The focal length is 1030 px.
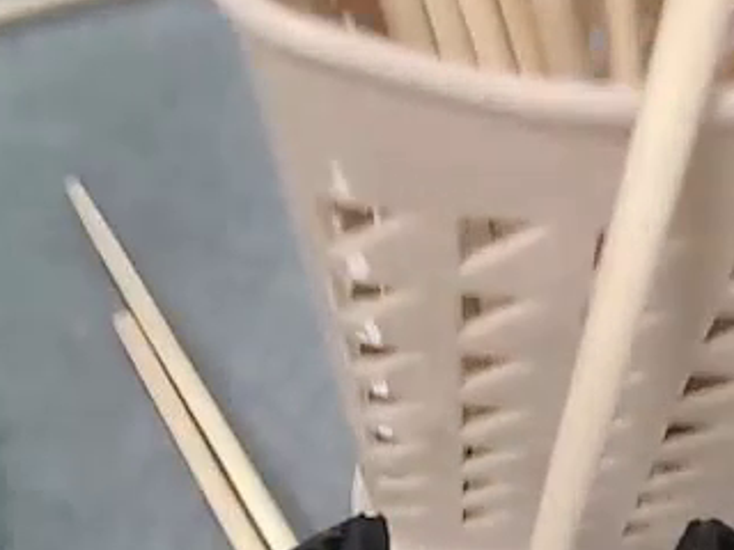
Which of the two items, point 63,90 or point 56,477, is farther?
point 63,90

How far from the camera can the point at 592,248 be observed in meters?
0.12

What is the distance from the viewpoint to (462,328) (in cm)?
13.9

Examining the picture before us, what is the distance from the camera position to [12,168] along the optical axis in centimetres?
30.2

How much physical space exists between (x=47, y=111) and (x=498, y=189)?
22.9 cm

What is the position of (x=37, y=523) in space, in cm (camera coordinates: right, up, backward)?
(-7.5, -5.7, -24.3)

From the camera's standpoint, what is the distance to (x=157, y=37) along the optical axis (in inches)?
12.81

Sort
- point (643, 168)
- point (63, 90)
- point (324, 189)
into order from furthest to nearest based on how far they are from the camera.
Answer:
point (63, 90) > point (324, 189) > point (643, 168)

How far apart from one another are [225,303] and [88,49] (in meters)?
0.10

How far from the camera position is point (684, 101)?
0.304 feet

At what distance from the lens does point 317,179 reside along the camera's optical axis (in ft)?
0.39

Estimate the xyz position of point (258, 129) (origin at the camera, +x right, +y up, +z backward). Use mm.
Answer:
(-30, 41, -301)

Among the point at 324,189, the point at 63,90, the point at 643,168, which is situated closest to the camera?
the point at 643,168

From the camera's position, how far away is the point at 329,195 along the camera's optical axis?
0.395ft

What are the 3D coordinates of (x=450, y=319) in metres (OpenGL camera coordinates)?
(0.011, -0.006, -0.138)

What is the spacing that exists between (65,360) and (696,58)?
0.21 m

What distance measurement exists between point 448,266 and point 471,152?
2.3 cm

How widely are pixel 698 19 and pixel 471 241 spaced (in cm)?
4.5

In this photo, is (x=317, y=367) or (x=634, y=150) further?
(x=317, y=367)

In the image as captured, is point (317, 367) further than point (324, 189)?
Yes

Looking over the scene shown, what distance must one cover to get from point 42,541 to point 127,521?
0.75 inches

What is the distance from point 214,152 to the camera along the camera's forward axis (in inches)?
11.74

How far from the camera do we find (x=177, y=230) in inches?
11.20
